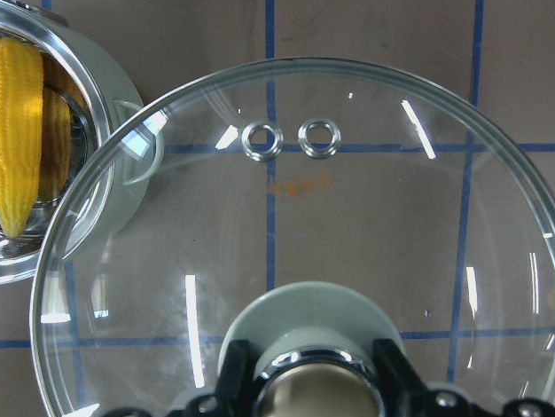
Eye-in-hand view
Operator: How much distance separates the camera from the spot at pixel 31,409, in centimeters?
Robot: about 52.3 cm
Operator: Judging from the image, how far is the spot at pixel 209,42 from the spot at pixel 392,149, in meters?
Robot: about 0.231 m
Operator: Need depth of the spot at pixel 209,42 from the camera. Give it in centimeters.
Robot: about 45.2 cm
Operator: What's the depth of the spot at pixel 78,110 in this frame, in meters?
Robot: about 0.413 m
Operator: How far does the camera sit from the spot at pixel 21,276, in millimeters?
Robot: about 358 mm
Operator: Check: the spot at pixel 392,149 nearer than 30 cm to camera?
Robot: no
